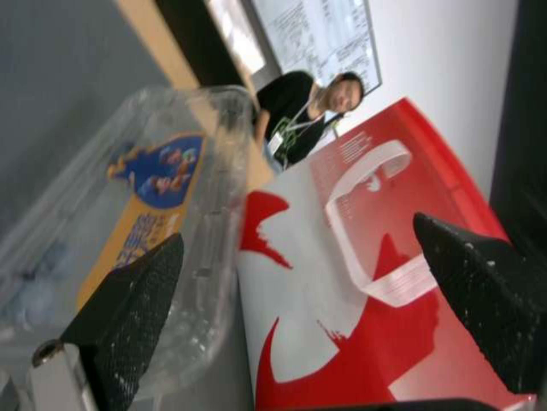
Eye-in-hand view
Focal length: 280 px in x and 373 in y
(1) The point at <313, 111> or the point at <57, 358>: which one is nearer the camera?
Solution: the point at <57, 358>
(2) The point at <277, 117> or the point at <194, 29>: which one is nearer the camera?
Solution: the point at <194, 29>
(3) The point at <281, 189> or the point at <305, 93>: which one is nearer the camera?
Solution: the point at <281, 189>
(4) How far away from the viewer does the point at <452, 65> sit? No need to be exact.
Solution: 2.7 metres
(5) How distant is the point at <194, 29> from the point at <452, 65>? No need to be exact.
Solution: 3.0 metres
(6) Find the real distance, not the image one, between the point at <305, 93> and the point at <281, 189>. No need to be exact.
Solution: 1.6 metres
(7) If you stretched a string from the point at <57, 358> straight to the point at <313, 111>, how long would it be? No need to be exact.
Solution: 2.0 metres
